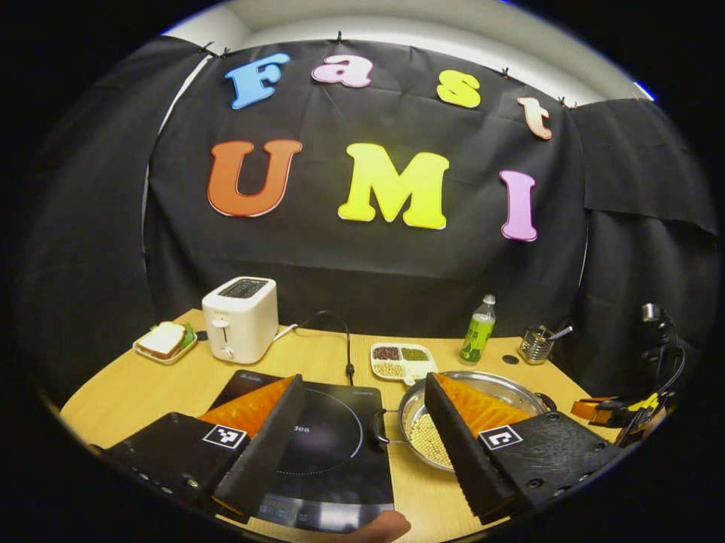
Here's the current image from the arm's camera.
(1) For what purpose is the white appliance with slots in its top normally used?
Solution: Toasting slices of bread.
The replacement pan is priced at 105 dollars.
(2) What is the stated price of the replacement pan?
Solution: 105 dollars.
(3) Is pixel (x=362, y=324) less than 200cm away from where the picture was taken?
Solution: Yes
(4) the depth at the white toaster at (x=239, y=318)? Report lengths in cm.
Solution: Somewhere near 41.4cm.
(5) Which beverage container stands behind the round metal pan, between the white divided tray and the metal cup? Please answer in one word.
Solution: Bottle
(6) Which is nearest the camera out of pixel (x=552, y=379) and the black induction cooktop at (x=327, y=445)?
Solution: The black induction cooktop at (x=327, y=445) is closer.
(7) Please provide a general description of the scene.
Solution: Two black gripper jaws with orange inner surfaces reach over a light wooden table that holds kitchen appliances, a metal pan, a bottle and some food. Behind the table, a black curtain displays large colourful letters.
